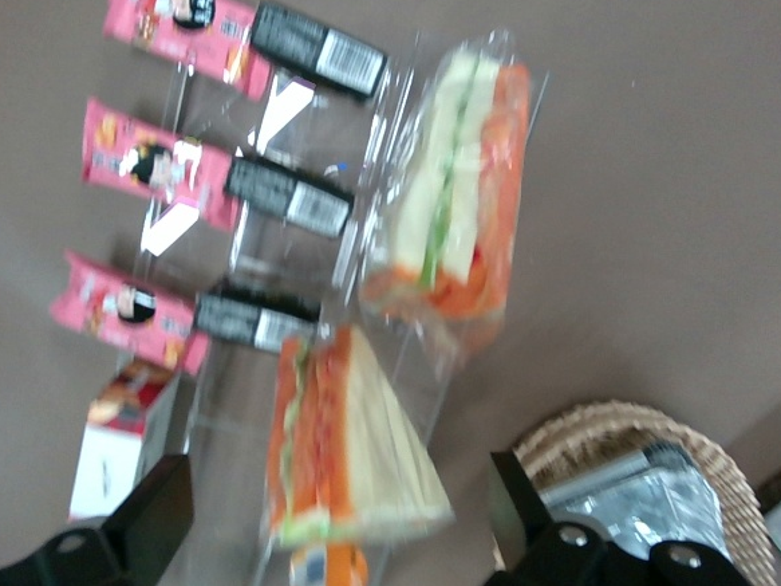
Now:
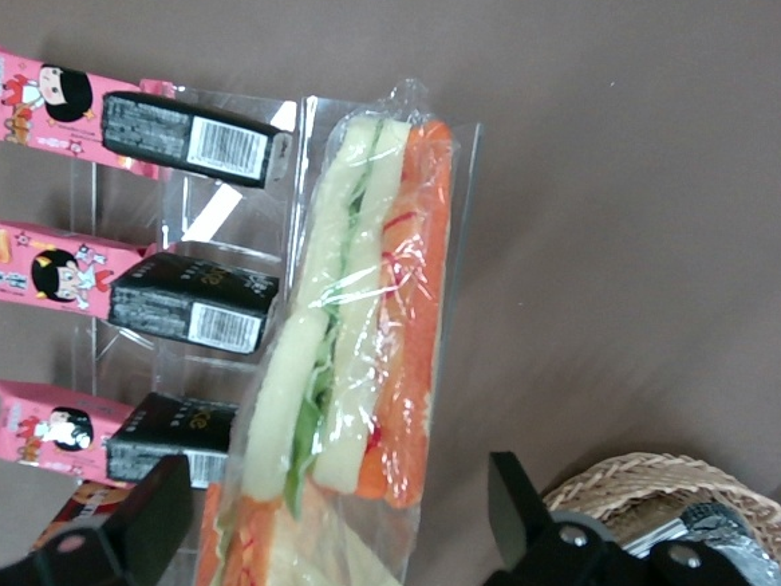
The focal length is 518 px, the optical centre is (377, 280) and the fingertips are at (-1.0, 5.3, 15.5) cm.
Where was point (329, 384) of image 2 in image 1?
[449, 217]
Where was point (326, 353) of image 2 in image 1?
[446, 197]
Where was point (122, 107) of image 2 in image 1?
[273, 16]
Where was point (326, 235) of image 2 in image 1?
[441, 125]
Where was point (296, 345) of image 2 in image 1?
[426, 186]
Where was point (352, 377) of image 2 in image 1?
[465, 215]
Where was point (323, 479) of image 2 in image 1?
[446, 268]
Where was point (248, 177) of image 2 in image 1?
[360, 91]
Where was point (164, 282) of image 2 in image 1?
[273, 165]
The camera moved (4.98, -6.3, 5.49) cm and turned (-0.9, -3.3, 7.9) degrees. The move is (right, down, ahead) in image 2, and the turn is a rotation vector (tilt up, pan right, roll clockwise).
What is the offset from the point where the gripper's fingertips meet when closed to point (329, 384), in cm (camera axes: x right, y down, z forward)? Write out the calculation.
Match in image 1: (449, 217)
Lens distortion: small
Without the rotation = (449, 217) rotated by (0.9, 3.3, -7.9) degrees = (470, 197)
Shift in y = 197 - 384 = -187 px
Pixels from centre = 197 - 280 = -83 px
Depth = (focal length * move down - pixels from centre * move ahead) / shift = (518 * (-6.3) - (-83) * 5.49) / (-187) = (-3263.4 - (-455.67)) / (-187) = -2807.73 / (-187) = 15.0 cm
Right of the camera = (x - centre x) * depth / focal length = (329 - 377) * 15.0 / 518 = -1.4 cm
Down from the camera = (y - centre y) * depth / focal length = (384 - 280) * 15.0 / 518 = 3.0 cm
Offset = (right, down, depth) - fingertips = (-1.4, 3.0, 15.0) - (-1.0, 5.3, 15.5) = (-0.4, -2.3, -0.5) cm
If I closed now, would that point be between the fingertips? no
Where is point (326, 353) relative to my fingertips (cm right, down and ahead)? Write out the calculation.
Match in image 1: (446, 197)
Lens distortion: small
Without the rotation = (446, 197) rotated by (0.9, 3.3, -7.9) degrees = (464, 177)
Shift in y = 177 - 353 = -176 px
Pixels from centre = 177 - 280 = -103 px
Depth = (focal length * move down - pixels from centre * move ahead) / shift = (518 * (-6.3) - (-103) * 5.49) / (-176) = (-3263.4 - (-565.47)) / (-176) = -2697.93 / (-176) = 15.3 cm
Right of the camera = (x - centre x) * depth / focal length = (326 - 377) * 15.3 / 518 = -1.5 cm
Down from the camera = (y - centre y) * depth / focal length = (353 - 280) * 15.3 / 518 = 2.2 cm
Offset = (right, down, depth) - fingertips = (-1.5, 2.2, 15.3) - (-1.0, 5.3, 15.5) = (-0.5, -3.1, -0.2) cm
If I closed now, would that point be between the fingertips? no
